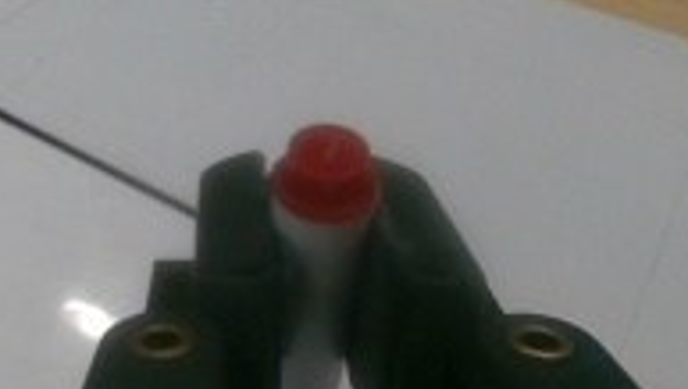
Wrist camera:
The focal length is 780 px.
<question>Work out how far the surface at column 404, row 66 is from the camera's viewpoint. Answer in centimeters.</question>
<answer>About 28.5 centimetres</answer>
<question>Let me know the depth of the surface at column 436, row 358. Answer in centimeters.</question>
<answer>About 7.8 centimetres</answer>
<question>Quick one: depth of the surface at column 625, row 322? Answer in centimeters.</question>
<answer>About 21.8 centimetres</answer>
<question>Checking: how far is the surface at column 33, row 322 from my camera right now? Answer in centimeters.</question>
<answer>About 19.6 centimetres</answer>
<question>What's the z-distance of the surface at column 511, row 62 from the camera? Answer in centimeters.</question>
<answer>About 29.0 centimetres</answer>
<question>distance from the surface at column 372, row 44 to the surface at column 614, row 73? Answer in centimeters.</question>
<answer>About 8.6 centimetres</answer>
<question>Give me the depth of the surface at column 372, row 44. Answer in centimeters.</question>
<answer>About 29.1 centimetres</answer>
